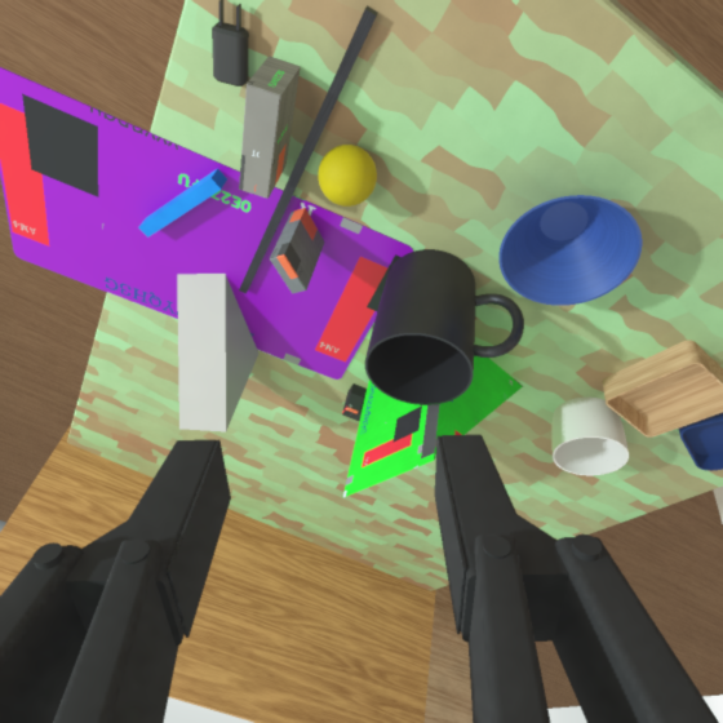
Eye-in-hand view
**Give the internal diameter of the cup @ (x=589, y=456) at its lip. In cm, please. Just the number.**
7.4

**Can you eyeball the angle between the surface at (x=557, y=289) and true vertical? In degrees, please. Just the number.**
34

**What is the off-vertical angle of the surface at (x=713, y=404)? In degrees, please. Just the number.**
0

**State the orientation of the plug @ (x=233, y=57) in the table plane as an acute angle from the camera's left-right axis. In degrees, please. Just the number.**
80

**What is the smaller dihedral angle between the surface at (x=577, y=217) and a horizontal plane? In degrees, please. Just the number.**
0

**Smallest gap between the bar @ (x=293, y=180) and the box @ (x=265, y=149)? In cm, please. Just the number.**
0.7

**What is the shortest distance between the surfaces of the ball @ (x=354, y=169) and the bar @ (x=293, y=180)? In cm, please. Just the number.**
1.2

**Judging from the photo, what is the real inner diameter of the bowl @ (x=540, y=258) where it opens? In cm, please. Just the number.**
10.1

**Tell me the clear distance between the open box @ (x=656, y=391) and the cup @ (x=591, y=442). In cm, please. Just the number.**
1.0

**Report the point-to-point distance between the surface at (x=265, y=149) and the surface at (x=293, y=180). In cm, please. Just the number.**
6.7

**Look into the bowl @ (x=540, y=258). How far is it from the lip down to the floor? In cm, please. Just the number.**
4.7

